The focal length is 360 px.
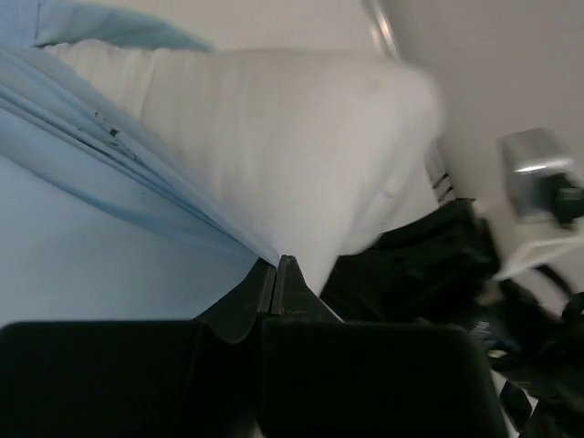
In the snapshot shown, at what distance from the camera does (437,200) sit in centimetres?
66.3

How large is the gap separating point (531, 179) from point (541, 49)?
427 mm

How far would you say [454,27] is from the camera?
55.2 cm

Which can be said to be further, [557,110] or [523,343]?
[557,110]

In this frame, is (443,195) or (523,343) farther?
(443,195)

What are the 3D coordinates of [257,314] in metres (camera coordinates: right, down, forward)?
(-0.008, 0.021, 0.084)

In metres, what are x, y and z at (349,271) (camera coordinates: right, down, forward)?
(0.041, 0.034, 0.252)

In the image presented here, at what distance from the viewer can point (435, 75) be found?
2.031 feet

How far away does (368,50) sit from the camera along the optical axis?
1.789ft

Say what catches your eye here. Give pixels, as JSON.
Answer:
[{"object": "pillow", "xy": [301, 137]}]

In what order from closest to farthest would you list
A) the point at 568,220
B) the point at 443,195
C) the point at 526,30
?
the point at 568,220 < the point at 526,30 < the point at 443,195

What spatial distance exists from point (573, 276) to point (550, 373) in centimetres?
57.7

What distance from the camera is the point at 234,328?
0.240ft

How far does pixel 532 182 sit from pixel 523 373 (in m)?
0.121

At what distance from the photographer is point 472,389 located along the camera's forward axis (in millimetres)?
30

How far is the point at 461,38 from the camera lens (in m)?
0.554

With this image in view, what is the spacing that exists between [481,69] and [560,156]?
45.6 centimetres

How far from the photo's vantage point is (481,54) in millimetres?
546
